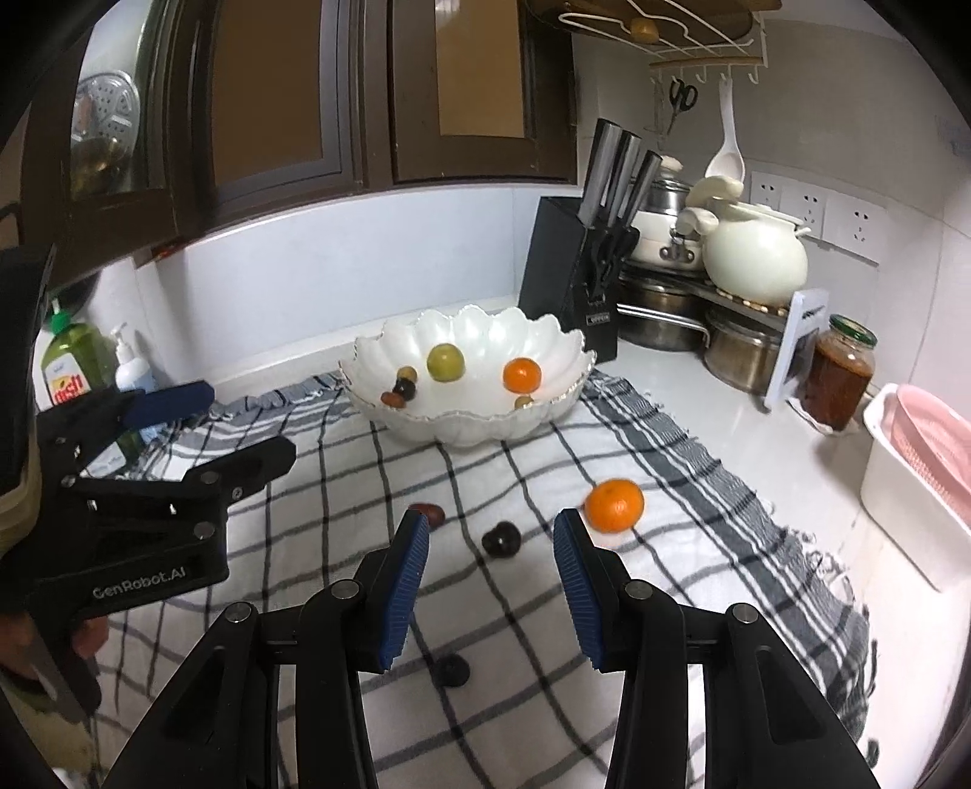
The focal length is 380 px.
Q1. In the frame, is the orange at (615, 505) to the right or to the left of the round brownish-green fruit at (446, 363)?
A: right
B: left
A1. A

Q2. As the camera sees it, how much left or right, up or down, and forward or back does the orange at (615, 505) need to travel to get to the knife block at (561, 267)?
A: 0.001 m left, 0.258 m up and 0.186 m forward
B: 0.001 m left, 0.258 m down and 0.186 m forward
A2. A

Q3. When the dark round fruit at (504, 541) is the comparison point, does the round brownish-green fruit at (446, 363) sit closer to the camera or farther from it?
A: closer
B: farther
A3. B

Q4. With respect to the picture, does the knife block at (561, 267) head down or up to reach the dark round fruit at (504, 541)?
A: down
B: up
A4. A

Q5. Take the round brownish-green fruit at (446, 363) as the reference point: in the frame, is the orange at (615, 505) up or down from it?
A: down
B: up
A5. A

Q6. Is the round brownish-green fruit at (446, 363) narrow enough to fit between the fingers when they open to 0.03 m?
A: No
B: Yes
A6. A

